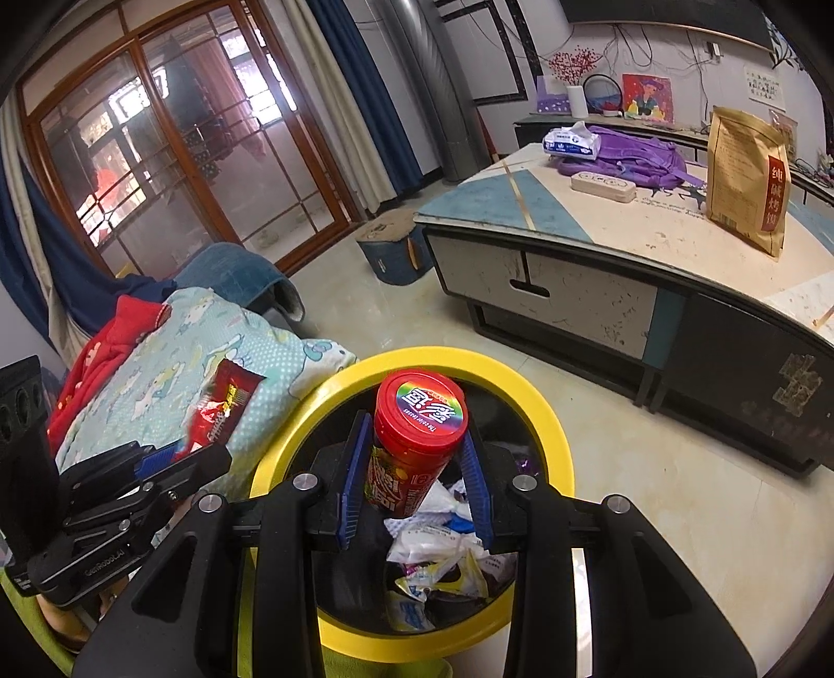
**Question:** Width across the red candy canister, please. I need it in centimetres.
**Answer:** Around 2.9 centimeters.

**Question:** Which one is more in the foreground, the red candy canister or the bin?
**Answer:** The red candy canister.

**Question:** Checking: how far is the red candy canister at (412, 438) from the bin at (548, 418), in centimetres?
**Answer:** Around 14.9 centimeters.

